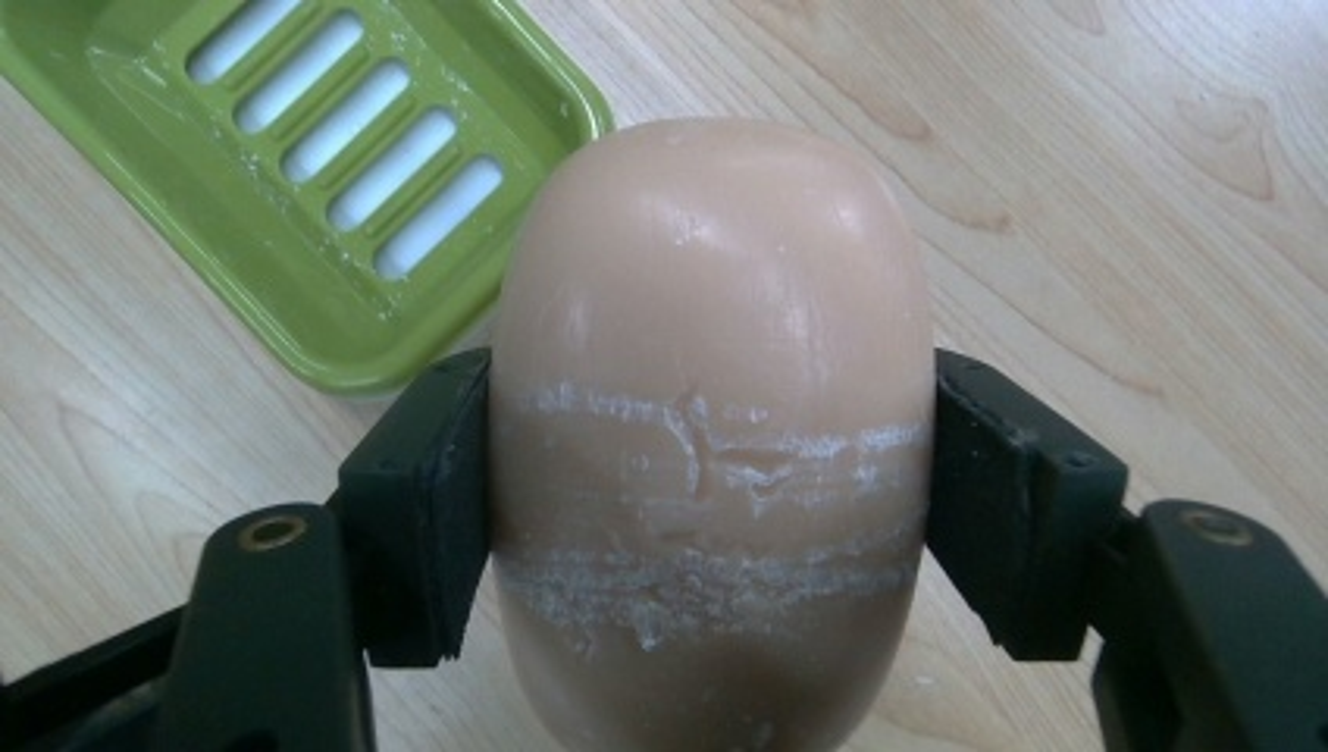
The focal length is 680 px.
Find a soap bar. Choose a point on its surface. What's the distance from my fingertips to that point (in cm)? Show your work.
Where the fingertips would meet: at (716, 415), depth ≈ 11.2 cm
Soap bar: at (712, 380), depth ≈ 7.0 cm
Ahead = object depth − fingertip depth = 7.0 − 11.2 = -4.2 cm
Right of the fingertips ≈ -0.4 cm
Down from the fingertips ≈ -0.6 cm
Distance = √(ahead² + right² + down²) = √((-4.2)² + (-0.4)² + (-0.6)²) = 4.3 cm
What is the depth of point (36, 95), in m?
0.15
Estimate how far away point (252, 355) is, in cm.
18.3
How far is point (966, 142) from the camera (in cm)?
18.8
